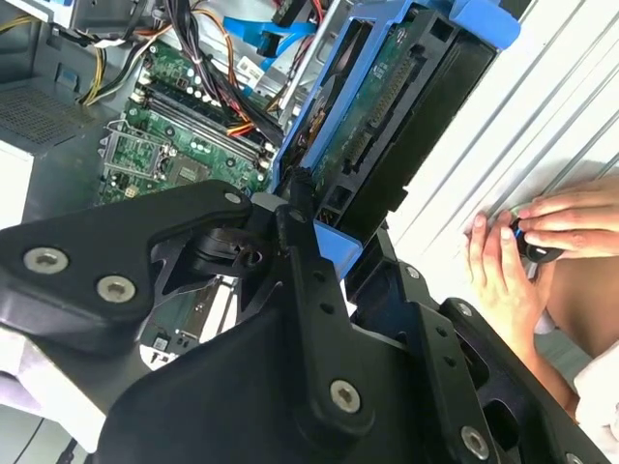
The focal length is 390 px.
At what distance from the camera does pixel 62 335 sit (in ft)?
0.204

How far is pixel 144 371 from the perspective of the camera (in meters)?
0.067

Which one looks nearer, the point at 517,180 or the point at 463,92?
the point at 463,92

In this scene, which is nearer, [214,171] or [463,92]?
[463,92]

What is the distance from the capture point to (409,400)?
0.077 metres

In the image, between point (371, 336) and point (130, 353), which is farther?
point (371, 336)

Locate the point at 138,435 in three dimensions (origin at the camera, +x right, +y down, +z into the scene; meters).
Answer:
(-0.023, 0.028, 0.052)

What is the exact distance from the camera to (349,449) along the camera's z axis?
0.197ft

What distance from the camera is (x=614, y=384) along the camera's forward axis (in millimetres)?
566

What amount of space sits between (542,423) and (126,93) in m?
0.463

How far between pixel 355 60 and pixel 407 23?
0.120ft

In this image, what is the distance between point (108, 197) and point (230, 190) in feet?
1.386

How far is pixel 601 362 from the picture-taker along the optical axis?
1.931 ft

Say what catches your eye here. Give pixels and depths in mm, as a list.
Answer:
- disk (385, 108): 111 mm

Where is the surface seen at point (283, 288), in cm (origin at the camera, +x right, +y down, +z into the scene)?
(-0.6, 1.4, 9.0)

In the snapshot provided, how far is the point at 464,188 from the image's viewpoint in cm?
47.2

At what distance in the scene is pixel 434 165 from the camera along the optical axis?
45.9 cm

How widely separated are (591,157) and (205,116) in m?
0.445
